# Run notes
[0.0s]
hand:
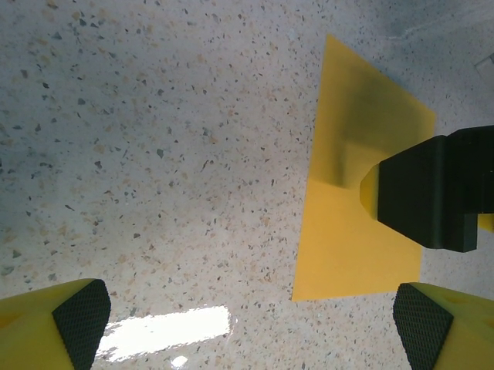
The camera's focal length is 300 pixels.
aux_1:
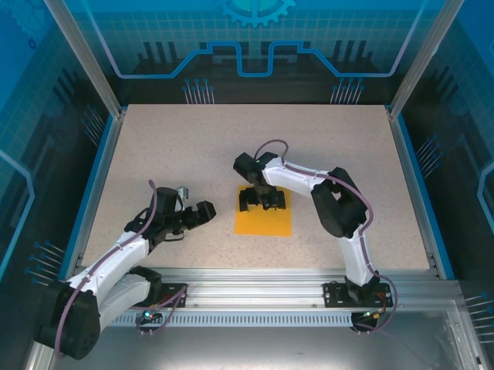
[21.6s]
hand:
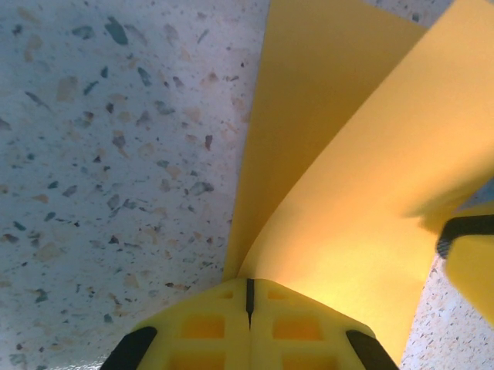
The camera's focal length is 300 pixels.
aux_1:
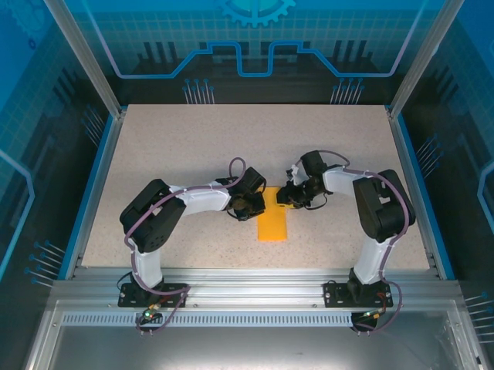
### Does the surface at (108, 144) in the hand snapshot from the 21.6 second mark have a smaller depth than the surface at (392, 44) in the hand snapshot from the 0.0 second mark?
yes

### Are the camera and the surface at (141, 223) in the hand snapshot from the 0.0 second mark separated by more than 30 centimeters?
no

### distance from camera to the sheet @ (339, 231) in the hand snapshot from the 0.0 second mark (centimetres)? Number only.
22.9

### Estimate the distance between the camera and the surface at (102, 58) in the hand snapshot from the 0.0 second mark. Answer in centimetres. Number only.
12.7

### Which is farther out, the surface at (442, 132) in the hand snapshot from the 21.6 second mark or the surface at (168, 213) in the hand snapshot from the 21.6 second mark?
surface at (442, 132) in the hand snapshot from the 21.6 second mark

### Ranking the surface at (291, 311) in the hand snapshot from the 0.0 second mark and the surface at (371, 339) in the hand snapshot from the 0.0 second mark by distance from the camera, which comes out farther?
surface at (371, 339) in the hand snapshot from the 0.0 second mark

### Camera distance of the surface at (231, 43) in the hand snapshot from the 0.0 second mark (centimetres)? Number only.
16.6

